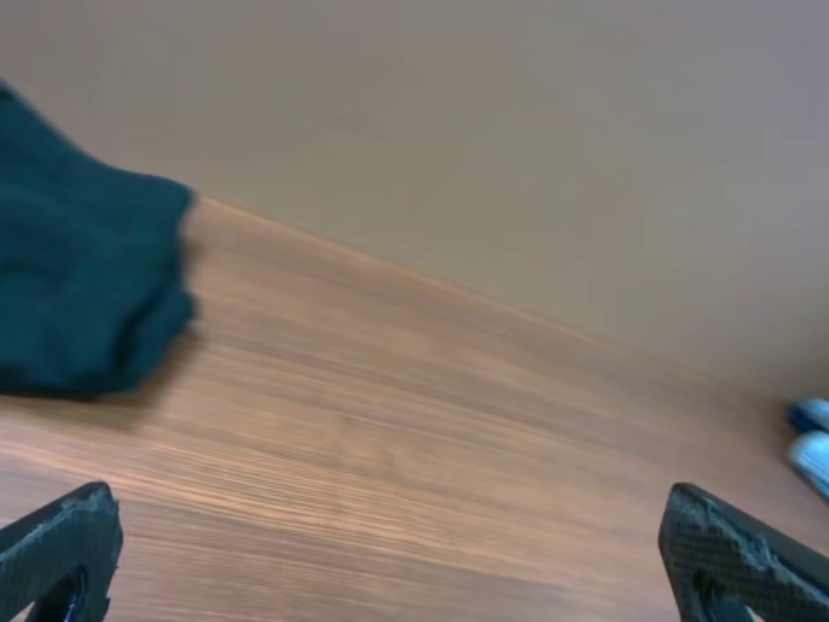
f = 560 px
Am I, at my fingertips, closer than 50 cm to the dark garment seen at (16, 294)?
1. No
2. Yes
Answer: 2.
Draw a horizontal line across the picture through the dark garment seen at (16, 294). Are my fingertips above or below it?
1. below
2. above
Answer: 1.
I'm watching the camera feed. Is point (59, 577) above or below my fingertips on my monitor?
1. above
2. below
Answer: 2.
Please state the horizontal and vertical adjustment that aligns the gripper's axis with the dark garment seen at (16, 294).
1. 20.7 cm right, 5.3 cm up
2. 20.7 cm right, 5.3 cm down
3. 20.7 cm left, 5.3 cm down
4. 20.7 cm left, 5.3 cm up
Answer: 3.
